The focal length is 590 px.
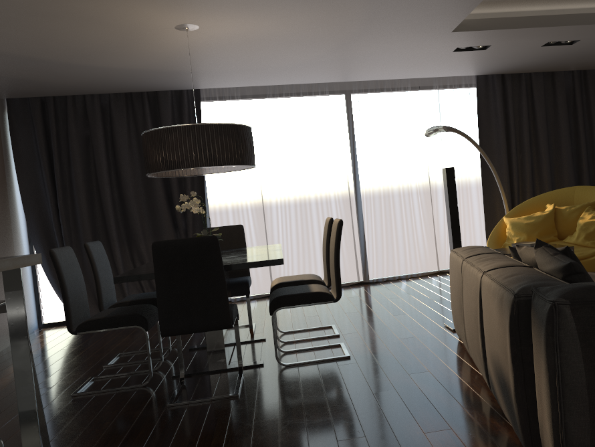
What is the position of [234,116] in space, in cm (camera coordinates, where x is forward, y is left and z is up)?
(722, 74, 129)

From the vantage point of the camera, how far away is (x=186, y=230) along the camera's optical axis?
7.11 meters

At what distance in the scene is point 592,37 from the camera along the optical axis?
566 cm

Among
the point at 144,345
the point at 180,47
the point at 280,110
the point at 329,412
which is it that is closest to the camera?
the point at 329,412

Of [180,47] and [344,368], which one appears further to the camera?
[180,47]

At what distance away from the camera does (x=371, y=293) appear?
675cm

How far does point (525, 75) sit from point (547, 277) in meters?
5.83

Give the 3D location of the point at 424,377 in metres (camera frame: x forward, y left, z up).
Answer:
(3.45, -0.75, -0.91)

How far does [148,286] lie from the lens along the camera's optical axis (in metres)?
6.97

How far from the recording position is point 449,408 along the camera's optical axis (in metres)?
2.89

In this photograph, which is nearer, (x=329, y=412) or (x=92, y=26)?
(x=329, y=412)

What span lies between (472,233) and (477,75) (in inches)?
82.0

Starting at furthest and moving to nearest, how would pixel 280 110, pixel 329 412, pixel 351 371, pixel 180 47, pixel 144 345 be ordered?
1. pixel 280 110
2. pixel 144 345
3. pixel 180 47
4. pixel 351 371
5. pixel 329 412

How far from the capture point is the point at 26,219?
687 centimetres

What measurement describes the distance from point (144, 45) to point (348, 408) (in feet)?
11.1

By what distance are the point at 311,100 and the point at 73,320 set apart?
4319 millimetres

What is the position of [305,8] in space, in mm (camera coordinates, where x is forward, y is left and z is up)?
(4256, -60, 1554)

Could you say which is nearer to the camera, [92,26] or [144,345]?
[92,26]

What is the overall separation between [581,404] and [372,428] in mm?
1145

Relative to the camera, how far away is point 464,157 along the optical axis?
7.65 meters

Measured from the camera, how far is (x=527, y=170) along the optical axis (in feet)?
24.3

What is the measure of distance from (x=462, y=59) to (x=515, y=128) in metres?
1.74

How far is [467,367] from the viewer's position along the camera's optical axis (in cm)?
352
